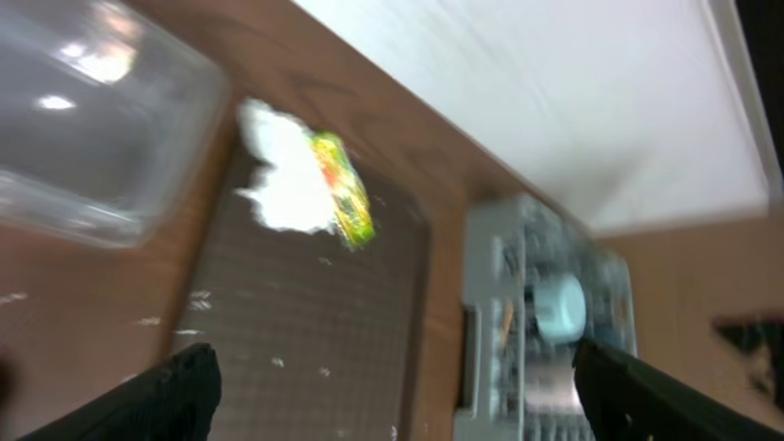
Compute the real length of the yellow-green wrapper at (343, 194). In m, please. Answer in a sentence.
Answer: Physically, the yellow-green wrapper at (343, 194) is about 0.142 m in length.
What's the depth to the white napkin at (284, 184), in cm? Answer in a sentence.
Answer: Measured from the camera, the white napkin at (284, 184) is 42.9 cm away.
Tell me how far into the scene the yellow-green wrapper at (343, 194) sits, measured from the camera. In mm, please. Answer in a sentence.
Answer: The yellow-green wrapper at (343, 194) appears at a camera distance of 477 mm.
